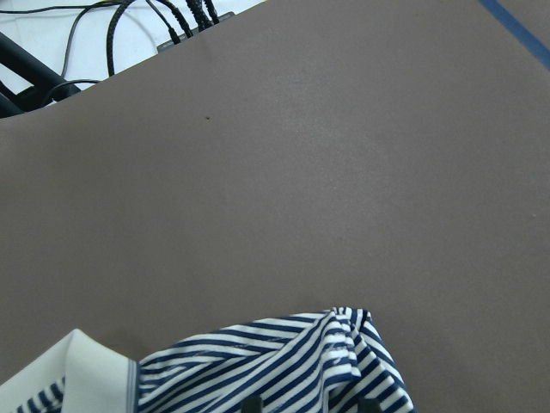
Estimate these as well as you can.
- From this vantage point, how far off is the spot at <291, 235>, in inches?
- around 9.4 in
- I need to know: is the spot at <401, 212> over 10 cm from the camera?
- yes
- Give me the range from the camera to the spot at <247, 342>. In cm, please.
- around 21.2 cm
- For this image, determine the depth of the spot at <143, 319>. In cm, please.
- around 23.1 cm
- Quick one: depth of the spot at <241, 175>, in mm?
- around 261 mm
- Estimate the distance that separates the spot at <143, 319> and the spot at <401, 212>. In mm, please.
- around 164 mm
